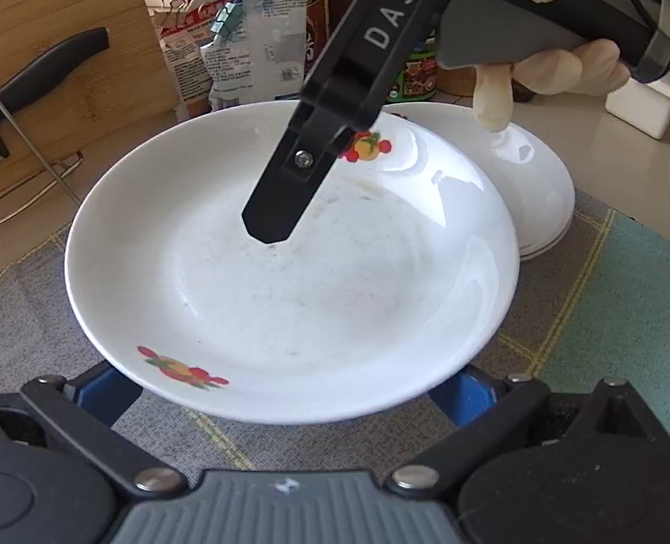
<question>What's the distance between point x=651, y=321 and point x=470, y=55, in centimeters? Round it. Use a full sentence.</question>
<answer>The straight-line distance between point x=651, y=321 and point x=470, y=55 is 23 cm.</answer>
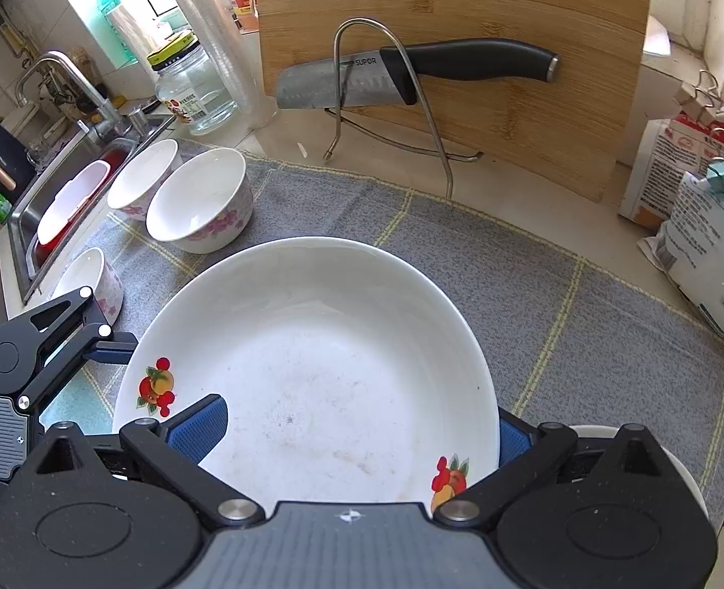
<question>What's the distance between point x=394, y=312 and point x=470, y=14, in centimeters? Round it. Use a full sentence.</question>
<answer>The straight-line distance between point x=394, y=312 and point x=470, y=14 is 21 cm.</answer>
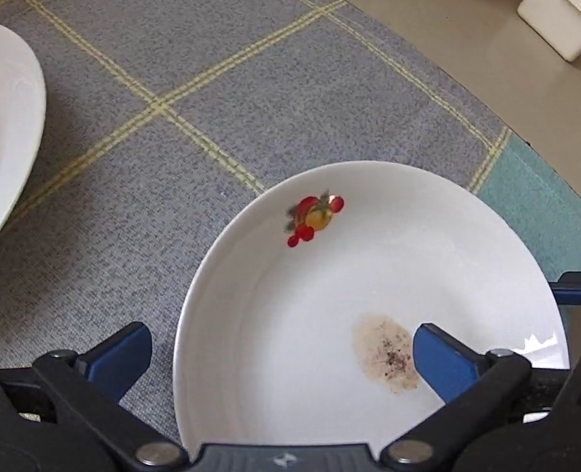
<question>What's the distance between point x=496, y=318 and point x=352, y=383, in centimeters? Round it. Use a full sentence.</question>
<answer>The straight-line distance between point x=496, y=318 and point x=352, y=383 is 9 cm.</answer>
